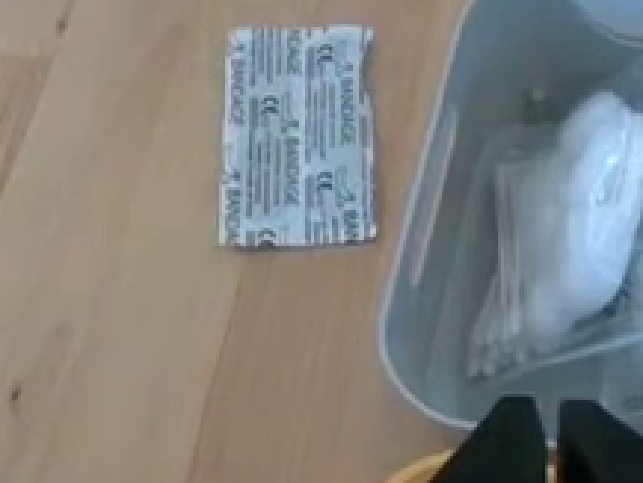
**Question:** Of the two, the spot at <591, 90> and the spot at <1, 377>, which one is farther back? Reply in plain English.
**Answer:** The spot at <1, 377>, by depth.

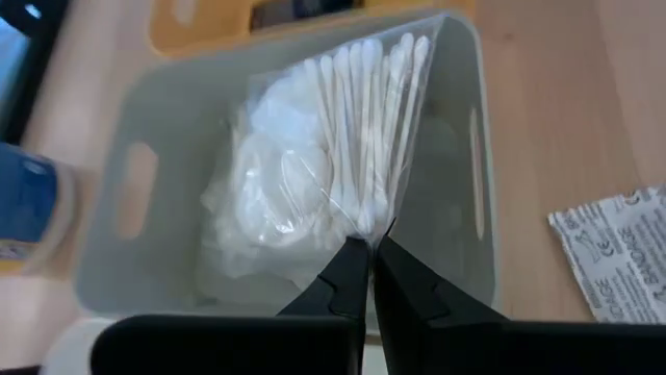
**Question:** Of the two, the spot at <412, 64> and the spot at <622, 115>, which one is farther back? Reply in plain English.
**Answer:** The spot at <622, 115>, by depth.

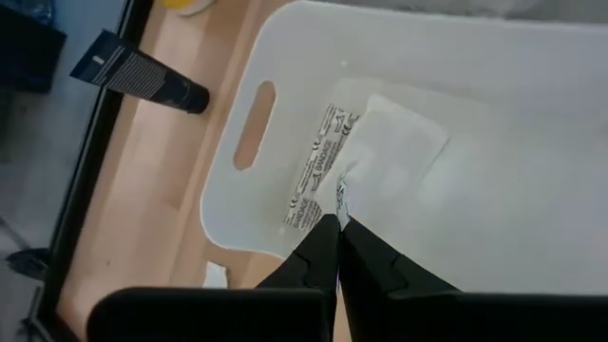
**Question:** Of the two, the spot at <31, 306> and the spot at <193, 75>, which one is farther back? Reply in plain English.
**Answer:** The spot at <31, 306>, by depth.

